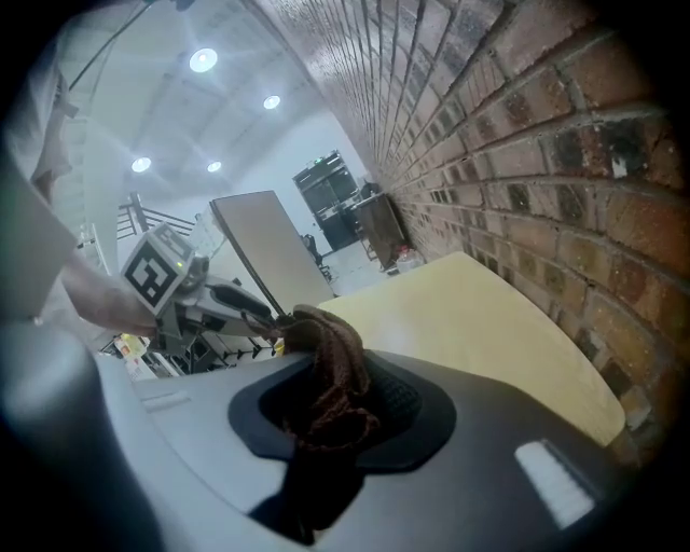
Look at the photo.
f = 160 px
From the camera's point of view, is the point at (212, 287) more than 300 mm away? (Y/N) N
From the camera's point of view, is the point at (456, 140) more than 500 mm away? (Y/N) N
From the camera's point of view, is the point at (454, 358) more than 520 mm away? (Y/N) N
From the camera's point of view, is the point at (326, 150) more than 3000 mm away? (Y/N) Y
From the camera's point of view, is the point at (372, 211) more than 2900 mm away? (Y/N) N
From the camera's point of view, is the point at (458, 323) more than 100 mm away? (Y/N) Y
